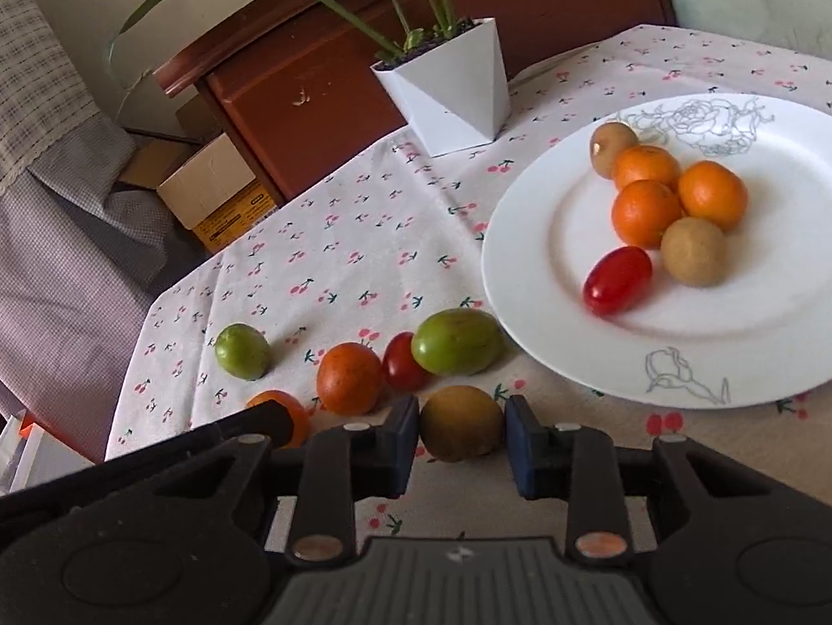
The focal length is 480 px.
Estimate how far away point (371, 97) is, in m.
0.391
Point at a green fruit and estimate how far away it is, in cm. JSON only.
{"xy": [456, 340], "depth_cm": 18.1}
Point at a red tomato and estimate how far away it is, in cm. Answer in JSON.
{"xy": [618, 282], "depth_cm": 17.0}
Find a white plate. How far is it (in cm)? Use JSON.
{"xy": [826, 250], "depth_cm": 14.9}
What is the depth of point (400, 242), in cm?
28.6
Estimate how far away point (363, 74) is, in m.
0.377
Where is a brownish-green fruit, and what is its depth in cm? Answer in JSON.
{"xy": [459, 422], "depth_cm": 13.4}
